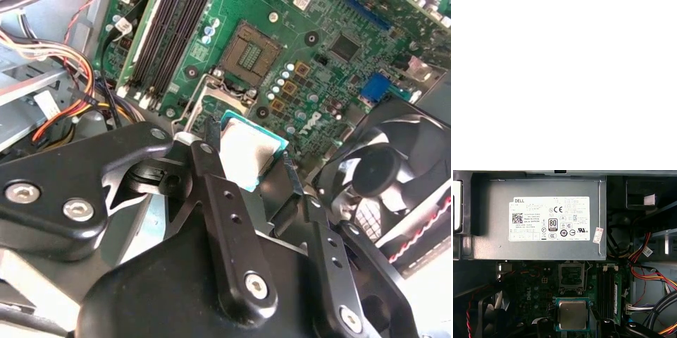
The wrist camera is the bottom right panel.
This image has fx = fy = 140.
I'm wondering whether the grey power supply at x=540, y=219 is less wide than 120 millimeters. yes
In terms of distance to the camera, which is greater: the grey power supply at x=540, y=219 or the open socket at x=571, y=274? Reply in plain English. Of the grey power supply at x=540, y=219 and the open socket at x=571, y=274, the more remote from the camera is the open socket.
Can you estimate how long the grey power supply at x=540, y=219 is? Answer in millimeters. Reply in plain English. The estimate for the length of the grey power supply at x=540, y=219 is 121 millimeters.
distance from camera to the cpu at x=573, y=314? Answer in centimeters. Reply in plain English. Looking through the camera, the cpu at x=573, y=314 is about 15.0 centimeters away.
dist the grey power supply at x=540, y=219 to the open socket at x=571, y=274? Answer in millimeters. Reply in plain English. The real-world distance between the grey power supply at x=540, y=219 and the open socket at x=571, y=274 is approximately 162 millimeters.
